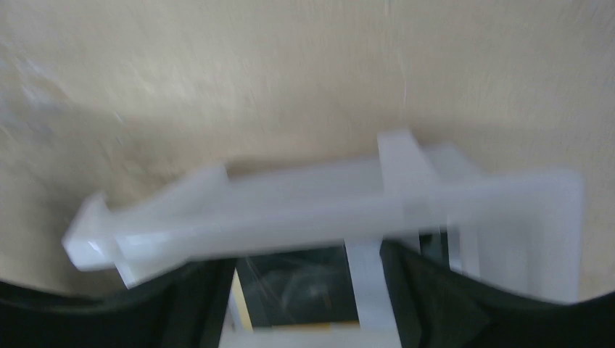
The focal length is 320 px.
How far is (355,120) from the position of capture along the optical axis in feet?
0.489

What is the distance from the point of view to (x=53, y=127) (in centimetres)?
17.8

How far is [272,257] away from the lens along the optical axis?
17.2 centimetres

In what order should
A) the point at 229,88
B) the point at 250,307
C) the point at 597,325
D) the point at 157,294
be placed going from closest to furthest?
1. the point at 597,325
2. the point at 157,294
3. the point at 229,88
4. the point at 250,307

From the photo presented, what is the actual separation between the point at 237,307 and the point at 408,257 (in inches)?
4.39

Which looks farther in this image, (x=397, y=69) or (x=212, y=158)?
(x=212, y=158)

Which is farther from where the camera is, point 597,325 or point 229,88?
point 229,88

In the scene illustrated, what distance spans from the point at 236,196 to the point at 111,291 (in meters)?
0.134

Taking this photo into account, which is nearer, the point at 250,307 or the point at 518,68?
the point at 518,68

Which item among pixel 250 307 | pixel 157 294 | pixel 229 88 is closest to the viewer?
pixel 157 294

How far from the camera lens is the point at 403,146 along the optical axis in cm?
13.4

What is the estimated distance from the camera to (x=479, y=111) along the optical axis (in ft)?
0.455

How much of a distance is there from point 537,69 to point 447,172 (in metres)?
0.057

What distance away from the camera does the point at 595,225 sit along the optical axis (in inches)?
5.74

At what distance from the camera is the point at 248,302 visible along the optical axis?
7.02 inches

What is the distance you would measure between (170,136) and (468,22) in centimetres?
15.2

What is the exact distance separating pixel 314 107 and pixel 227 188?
0.061 m

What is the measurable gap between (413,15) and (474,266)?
11.9 centimetres

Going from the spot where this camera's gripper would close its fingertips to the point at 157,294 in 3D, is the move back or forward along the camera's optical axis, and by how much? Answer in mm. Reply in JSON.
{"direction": "back", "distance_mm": 69}

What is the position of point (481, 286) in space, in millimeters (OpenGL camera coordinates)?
(46, -30, -86)

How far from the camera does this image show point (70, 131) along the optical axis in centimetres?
17.7

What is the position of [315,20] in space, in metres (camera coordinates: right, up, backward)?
(0.001, 0.069, -0.138)

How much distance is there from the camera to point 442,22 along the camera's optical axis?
130 mm

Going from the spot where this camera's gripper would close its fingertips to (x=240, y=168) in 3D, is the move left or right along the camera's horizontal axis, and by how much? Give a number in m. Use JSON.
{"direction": "left", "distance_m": 0.037}

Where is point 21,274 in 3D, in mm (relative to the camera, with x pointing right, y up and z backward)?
(-208, -68, -222)

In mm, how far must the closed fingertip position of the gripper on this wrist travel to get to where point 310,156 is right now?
38

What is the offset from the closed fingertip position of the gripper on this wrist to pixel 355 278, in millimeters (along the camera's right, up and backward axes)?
(24, -27, -20)
